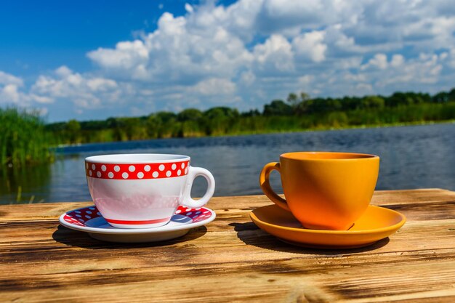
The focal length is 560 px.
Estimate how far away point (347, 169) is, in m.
0.535
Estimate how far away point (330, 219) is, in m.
0.552
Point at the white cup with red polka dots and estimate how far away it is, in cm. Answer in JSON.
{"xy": [143, 187], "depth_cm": 54.5}
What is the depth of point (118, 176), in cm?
54.5
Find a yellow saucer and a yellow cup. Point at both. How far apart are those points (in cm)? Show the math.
Yellow saucer: at (328, 238), depth ≈ 51.3 cm
Yellow cup: at (323, 187), depth ≈ 53.9 cm
Offset in the image plane ≈ 4.5 cm
Depth offset = 53.9 − 51.3 = 2.6 cm
Total distance = √(offset in the image plane² + depth offset²) = √(4.5² + 2.6²) = 5.2 cm
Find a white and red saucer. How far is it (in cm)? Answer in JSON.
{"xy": [136, 235], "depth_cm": 55.1}
